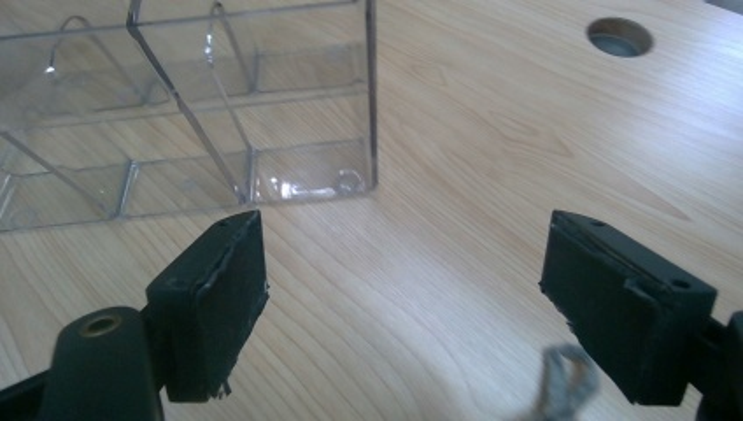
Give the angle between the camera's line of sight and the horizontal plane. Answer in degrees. around 60 deg
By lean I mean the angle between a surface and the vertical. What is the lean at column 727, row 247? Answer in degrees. around 90 deg
